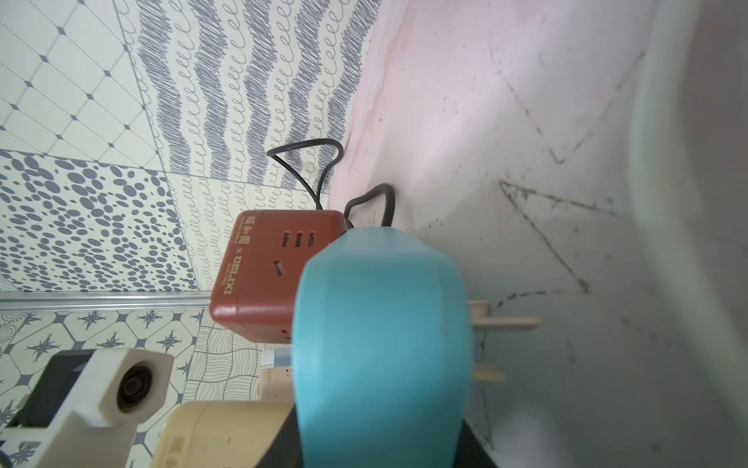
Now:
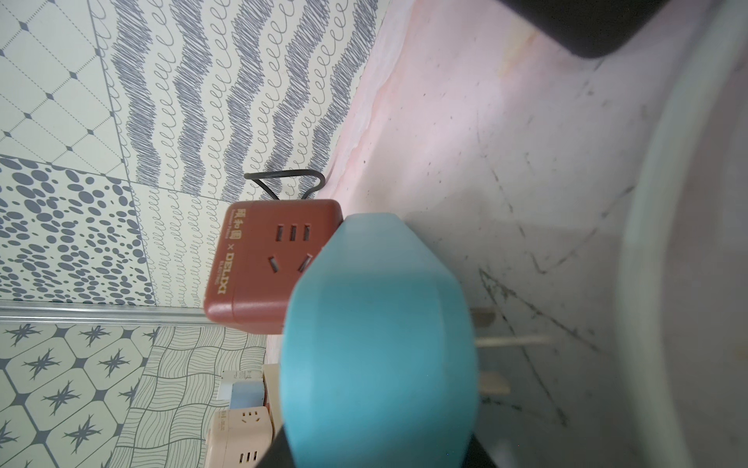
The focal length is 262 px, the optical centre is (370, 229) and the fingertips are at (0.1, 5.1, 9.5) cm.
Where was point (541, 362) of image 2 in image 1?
[562, 244]
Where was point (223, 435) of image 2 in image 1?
[270, 387]
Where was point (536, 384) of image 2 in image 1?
[557, 264]
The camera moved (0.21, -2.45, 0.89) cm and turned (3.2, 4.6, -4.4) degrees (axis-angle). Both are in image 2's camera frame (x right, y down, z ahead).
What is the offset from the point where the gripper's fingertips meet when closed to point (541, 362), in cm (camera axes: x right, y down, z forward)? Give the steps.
Same point in image 1: (562, 244)
Lens distortion: small, but non-square pixels can throw off triangulation
Depth by eye ≈ 8.2 cm
Right of the camera ≈ 5.4 cm
Down from the camera ≈ 3.9 cm
Offset = (right, down, depth) - fingertips = (5.4, 3.9, 8.2) - (0.1, 5.1, 9.5) = (5.3, -1.2, -1.3) cm
If I closed now, would that point be between the fingertips? no
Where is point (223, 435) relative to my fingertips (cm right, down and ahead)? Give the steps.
Same point in image 1: (270, 387)
Lens distortion: small
Corrected for the turn = (270, 387) rotated by (-3.2, -4.6, 4.4) degrees = (227, 404)
Parallax in y = 404 - 435 = -31 px
Pixels from centre = 404 - 229 = 175 px
Depth = (focal length * move down - pixels from centre * move ahead) / parallax = (262 * (-2.45) - 175 * 0.89) / (-31) = (-641.9 - 155.75) / (-31) = -797.65 / (-31) = 25.7 cm
Right of the camera ≈ -14.4 cm
Down from the camera ≈ 18.9 cm
Offset = (right, down, depth) - fingertips = (-14.4, 18.9, 25.7) - (0.1, 5.1, 9.5) = (-14.5, 13.8, 16.2) cm
If I closed now, would that point be between the fingertips? no
